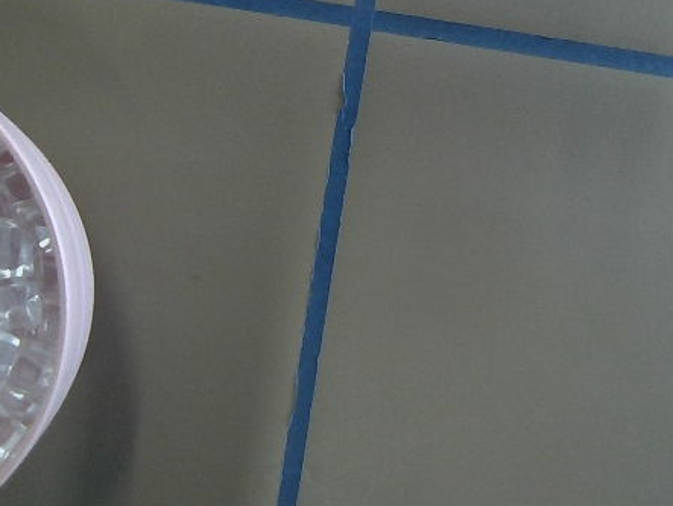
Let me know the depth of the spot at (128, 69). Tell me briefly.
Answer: About 0.354 m.
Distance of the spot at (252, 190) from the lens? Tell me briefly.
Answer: It's 0.353 m away.
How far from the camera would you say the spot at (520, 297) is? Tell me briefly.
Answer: Estimated at 0.347 m.
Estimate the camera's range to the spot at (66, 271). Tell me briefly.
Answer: It's 0.269 m away.
